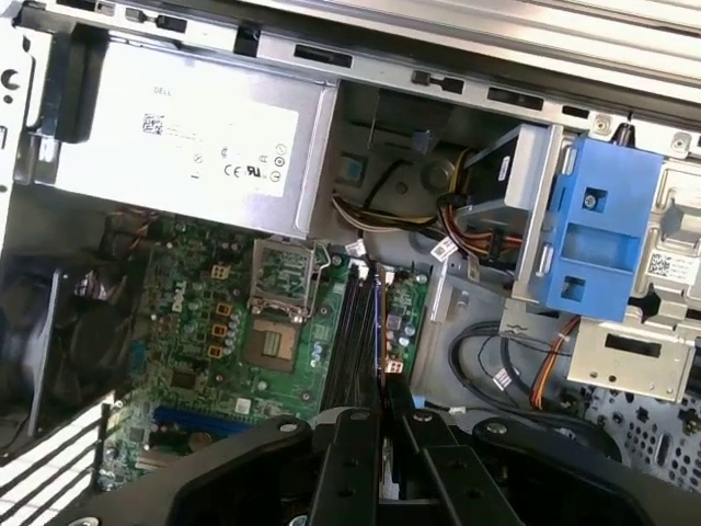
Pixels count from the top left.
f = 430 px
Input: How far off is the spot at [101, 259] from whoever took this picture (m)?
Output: 0.266
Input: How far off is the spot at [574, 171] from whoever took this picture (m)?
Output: 0.205
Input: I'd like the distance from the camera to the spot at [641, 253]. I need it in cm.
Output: 21.4
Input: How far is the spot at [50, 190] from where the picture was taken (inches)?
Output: 8.8
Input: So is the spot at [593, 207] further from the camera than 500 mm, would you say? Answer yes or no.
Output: no
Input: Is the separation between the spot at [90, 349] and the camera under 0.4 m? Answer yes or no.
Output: yes
